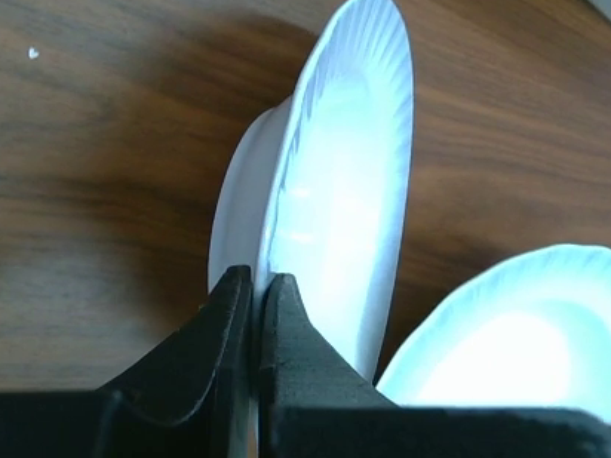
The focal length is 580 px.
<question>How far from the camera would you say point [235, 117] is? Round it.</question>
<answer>The depth of point [235, 117] is 24 cm.</answer>
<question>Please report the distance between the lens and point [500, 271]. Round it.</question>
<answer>The camera is separated from point [500, 271] by 27 cm.</answer>
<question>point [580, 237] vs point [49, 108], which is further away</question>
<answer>Comparing how far point [580, 237] and point [49, 108] are from the camera, the farther is point [580, 237].</answer>
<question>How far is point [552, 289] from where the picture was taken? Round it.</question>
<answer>From the lens, point [552, 289] is about 30 cm away.</answer>
